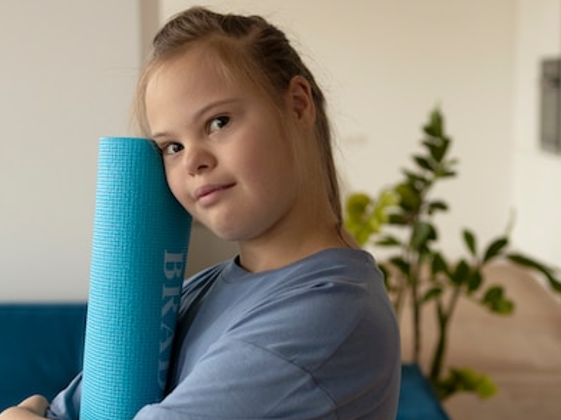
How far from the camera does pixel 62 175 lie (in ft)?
8.52

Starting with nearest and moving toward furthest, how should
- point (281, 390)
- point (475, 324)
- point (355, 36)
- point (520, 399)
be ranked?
1. point (281, 390)
2. point (520, 399)
3. point (475, 324)
4. point (355, 36)

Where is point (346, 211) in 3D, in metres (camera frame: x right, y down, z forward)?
(0.24, 0.01, 3.76)

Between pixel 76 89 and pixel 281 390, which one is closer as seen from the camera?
pixel 281 390

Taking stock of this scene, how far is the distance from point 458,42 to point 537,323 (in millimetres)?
2638

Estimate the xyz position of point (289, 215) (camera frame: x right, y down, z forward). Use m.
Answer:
(0.01, 0.01, 1.00)

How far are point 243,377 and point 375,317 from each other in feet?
0.43

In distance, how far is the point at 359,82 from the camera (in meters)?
7.67

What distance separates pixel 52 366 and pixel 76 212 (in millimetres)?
426

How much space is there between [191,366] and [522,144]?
6.68 m

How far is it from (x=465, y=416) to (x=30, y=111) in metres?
2.41

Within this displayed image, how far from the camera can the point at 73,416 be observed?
1143 mm

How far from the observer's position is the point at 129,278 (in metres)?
1.06

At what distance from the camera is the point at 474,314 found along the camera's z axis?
607cm

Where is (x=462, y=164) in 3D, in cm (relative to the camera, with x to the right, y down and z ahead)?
(137, -35, 776)

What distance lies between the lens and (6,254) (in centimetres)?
264

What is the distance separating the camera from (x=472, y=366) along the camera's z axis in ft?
16.4

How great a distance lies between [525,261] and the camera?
3421 mm

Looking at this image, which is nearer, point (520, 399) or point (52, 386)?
point (52, 386)

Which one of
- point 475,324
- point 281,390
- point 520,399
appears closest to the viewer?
point 281,390

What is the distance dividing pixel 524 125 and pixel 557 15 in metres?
1.20

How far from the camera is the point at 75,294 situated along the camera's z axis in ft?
8.76

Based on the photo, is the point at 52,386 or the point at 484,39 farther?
the point at 484,39
